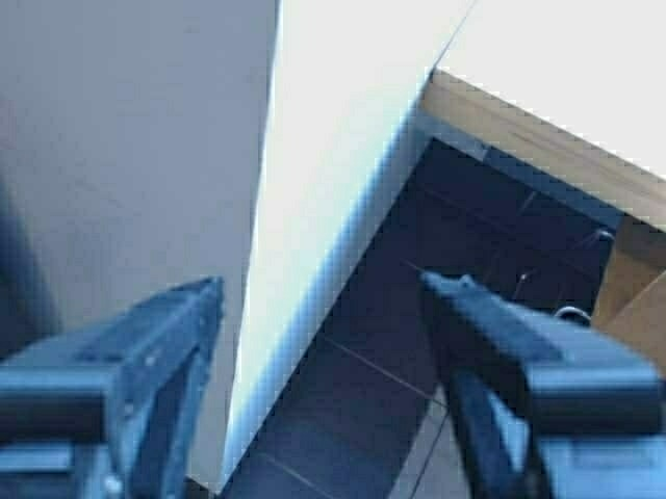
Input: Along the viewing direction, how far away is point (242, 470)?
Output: It's 1.26 meters away.
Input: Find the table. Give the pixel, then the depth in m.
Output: (541, 146), 0.94 meters
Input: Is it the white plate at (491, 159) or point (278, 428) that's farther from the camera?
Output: I don't see a white plate.
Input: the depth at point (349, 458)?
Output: 1.31 meters from the camera.
